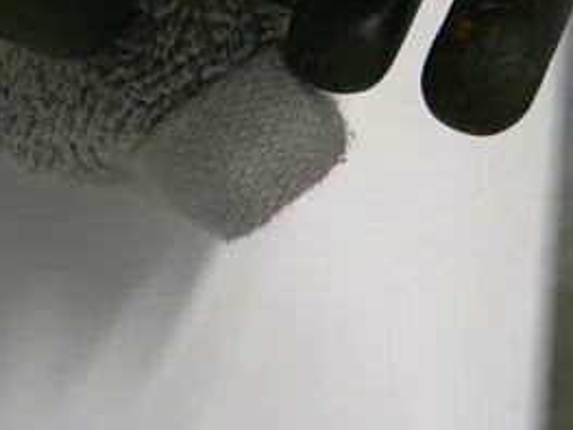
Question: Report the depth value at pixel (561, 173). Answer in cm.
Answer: 81.0

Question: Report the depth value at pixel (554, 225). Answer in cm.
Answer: 85.3

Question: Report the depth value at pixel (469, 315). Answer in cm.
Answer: 30.4

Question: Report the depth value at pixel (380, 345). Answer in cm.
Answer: 25.7

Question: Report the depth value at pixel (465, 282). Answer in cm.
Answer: 31.0

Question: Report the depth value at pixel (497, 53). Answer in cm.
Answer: 12.4

